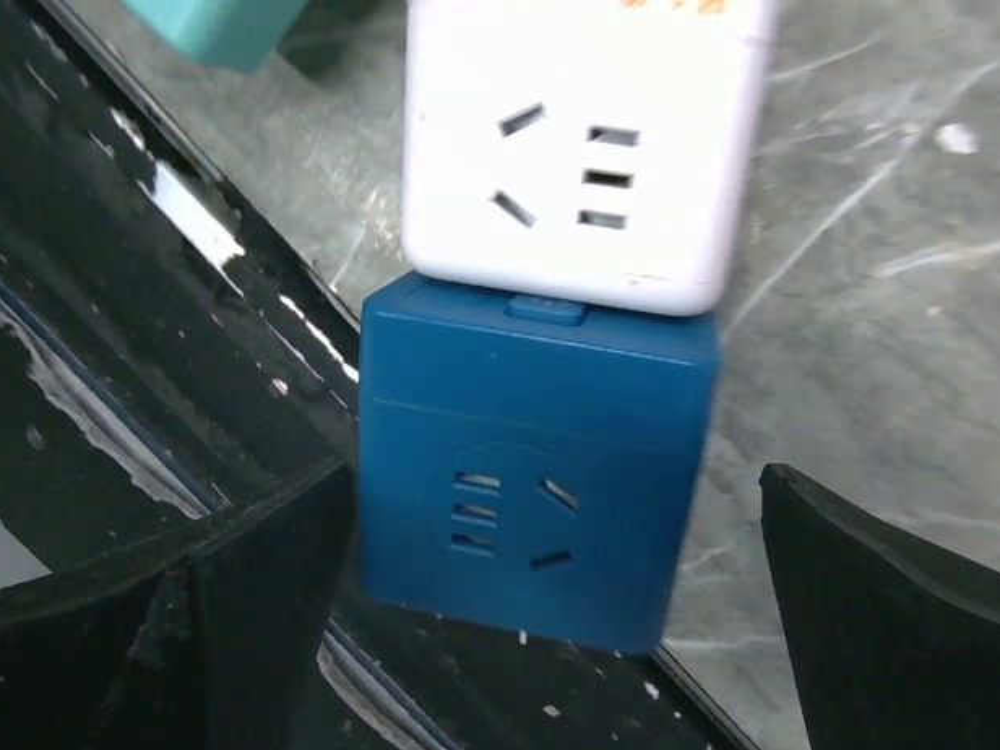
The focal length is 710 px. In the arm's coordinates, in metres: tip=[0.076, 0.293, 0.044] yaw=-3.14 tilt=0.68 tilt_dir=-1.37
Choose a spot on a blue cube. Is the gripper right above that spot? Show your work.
Blue cube: at (530, 471)
Going straight down, the gripper lands at: (553, 474)
Gap right in the picture ~ 0.003 m
Gap up in the picture ~ 0.011 m
Picture right, in the arm's axes = (cos(yaw), sin(yaw)) = (cos(-3.14), sin(-3.14)) = (-1.000, -0.002)
Picture up, in the arm's axes = (-sin(yaw), cos(yaw)) = (0.002, -1.000)
Move = gap right * picture right + gap up * picture up = 0.003 * (-1.000, -0.002) + 0.011 * (0.002, -1.000) = (-0.003, -0.011) m
New position = tip + move = (0.076, 0.293) + (-0.003, -0.011) = (0.073, 0.282) m
Length of the move = sqrt((-0.003)**2 + (-0.011)**2) = 0.011 m
Lined up (within 0.02 m)? 0.011 < 0.02, so yes
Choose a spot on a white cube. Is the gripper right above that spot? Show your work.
White cube: at (585, 146)
Going straight down, the gripper lands at: (553, 474)
Gap right in the picture ~ 0.011 m
Gap up in the picture ~ 0.063 m
Picture right, in the arm's axes = (cos(yaw), sin(yaw)) = (cos(-3.14), sin(-3.14)) = (-1.000, -0.002)
Picture up, in the arm's axes = (-sin(yaw), cos(yaw)) = (0.002, -1.000)
Move = gap right * picture right + gap up * picture up = 0.011 * (-1.000, -0.002) + 0.063 * (0.002, -1.000) = (-0.011, -0.063) m
New position = tip + move = (0.076, 0.293) + (-0.011, -0.063) = (0.065, 0.230) m
Length of the move = sqrt((-0.011)**2 + (-0.063)**2) = 0.064 m
Lined up (within 0.02 m)? 0.064 >= 0.02, so no
